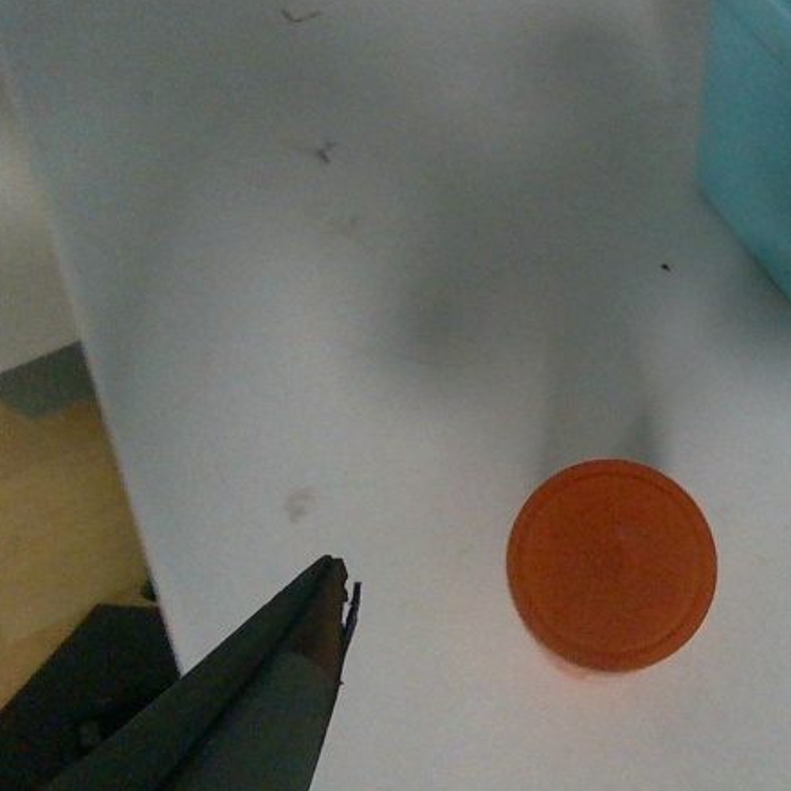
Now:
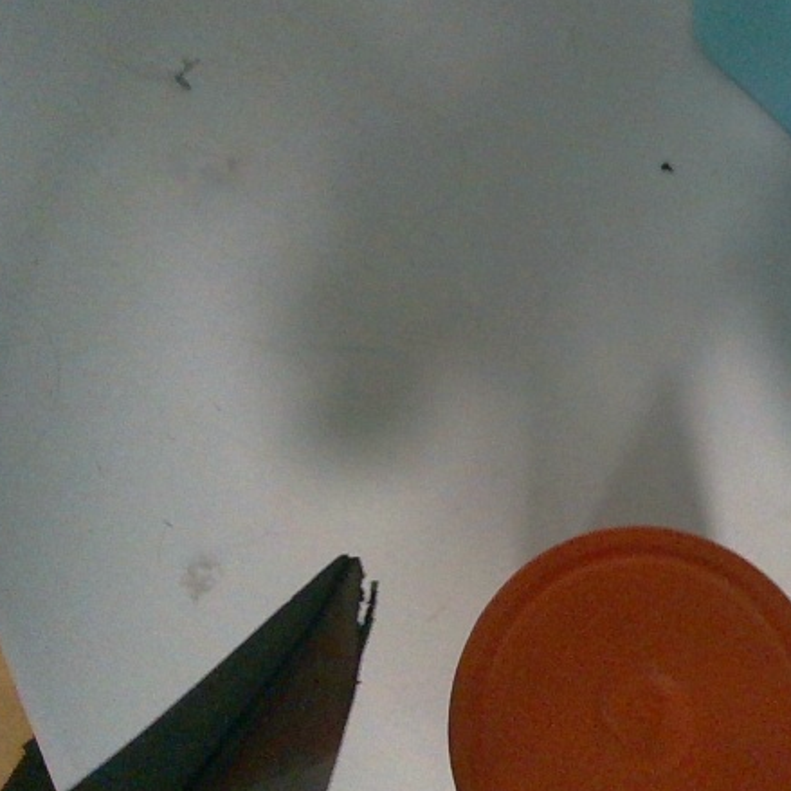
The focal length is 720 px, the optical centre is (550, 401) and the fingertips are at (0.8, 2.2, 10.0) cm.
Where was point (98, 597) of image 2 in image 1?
[219, 510]
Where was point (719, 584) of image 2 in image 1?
[663, 497]
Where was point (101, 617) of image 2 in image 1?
[221, 524]
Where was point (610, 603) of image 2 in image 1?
[603, 497]
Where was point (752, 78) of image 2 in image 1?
[733, 216]
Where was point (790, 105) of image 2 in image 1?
[756, 239]
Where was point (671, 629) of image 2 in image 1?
[633, 513]
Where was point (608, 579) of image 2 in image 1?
[603, 485]
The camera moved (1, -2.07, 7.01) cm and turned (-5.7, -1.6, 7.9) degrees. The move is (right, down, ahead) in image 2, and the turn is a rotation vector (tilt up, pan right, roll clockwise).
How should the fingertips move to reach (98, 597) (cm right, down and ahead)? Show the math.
Same point in image 1: (219, 510)
Lens distortion: small
Without the rotation = (219, 510) rotated by (5.7, 1.6, -7.9) degrees = (260, 479)
Disparity in x = 260 - 98 = 162 px
Pixels from centre = 260 - 550 = -290 px
Depth = (focal length · move right - pixels from centre · move ahead) / disparity = (720 · 1 - (-290) · 7.01) / 162 = (720 - (-2032.9)) / 162 = 2752.9 / 162 = 17.0 cm
Right of the camera = (x - centre x) · depth / focal length = (98 - 550) · 17.0 / 720 = -10.7 cm
Down from the camera = (y - centre y) · depth / focal length = (597 - 401) · 17.0 / 720 = 4.6 cm
From the fingertips = (right, down, depth) - fingertips = (-10.7, 4.6, 17.0) - (0.8, 2.2, 10.0) = (-11.5, 2.4, 7.0) cm
Between the fingers? no
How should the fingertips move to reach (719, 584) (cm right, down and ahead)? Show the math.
Same point in image 1: (663, 497)
Lens distortion: small
Without the rotation = (663, 497) rotated by (5.7, 1.6, -7.9) degrees = (690, 408)
Disparity in y = 408 - 584 = -176 px
Pixels from centre = 408 - 401 = 7 px
Depth = (focal length · move down - pixels from centre · move ahead) / disparity = (720 · (-2.07) - 7 · 7.01) / (-176) = (-1490.4 - 49.07) / (-176) = -1539.47 / (-176) = 8.7 cm
Right of the camera = (x - centre x) · depth / focal length = (719 - 550) · 8.7 / 720 = 2.0 cm
Down from the camera = (y - centre y) · depth / focal length = (584 - 401) · 8.7 / 720 = 2.2 cm
From the fingertips = (right, down, depth) - fingertips = (2.0, 2.2, 8.7) - (0.8, 2.2, 10.0) = (1.2, 0.0, -1.3) cm
Between the fingers? yes
